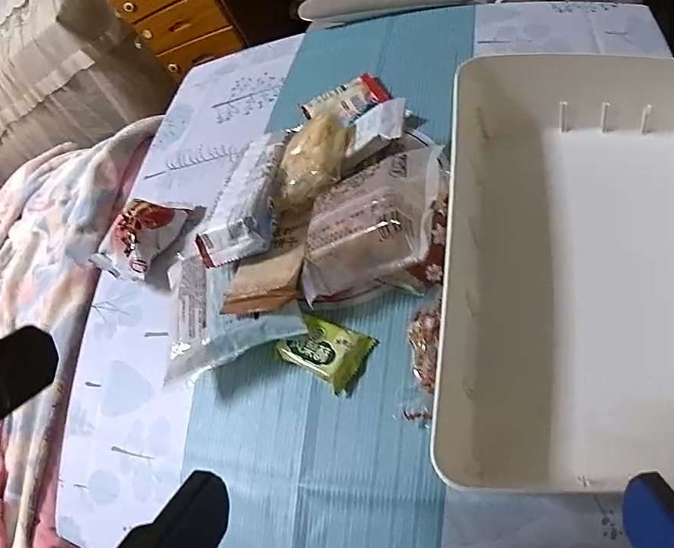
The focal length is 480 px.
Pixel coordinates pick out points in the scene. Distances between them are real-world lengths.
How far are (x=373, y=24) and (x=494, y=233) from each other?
373 millimetres

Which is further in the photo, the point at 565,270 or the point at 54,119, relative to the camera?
the point at 54,119

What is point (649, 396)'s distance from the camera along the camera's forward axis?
26.3 centimetres

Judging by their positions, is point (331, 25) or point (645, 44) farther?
point (331, 25)

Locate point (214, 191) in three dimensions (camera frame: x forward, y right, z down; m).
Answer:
(0.516, -0.140, -0.094)

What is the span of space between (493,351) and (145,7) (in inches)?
58.49

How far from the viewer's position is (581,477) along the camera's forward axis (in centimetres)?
25.7

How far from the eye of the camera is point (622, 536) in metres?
0.231

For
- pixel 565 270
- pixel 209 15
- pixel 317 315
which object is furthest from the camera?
pixel 209 15

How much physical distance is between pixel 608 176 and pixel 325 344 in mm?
274

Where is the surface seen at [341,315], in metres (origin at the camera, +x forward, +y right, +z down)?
(0.384, 0.004, 0.034)

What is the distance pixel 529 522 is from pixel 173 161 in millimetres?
563

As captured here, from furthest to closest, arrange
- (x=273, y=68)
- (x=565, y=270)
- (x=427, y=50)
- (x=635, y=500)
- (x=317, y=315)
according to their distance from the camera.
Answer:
(x=273, y=68) > (x=427, y=50) > (x=317, y=315) > (x=565, y=270) > (x=635, y=500)

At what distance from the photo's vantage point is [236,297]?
365 millimetres

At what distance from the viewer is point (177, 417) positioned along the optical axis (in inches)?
15.98

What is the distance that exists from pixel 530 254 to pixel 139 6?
57.57 inches

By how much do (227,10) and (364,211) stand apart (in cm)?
127.1

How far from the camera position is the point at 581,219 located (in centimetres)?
33.8

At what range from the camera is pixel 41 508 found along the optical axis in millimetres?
606

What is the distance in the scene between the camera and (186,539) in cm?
8.8

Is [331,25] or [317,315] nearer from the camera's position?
[317,315]

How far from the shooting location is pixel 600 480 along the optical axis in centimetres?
25.2

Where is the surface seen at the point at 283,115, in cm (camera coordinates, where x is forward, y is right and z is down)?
(53.1, -6.7, -18.5)
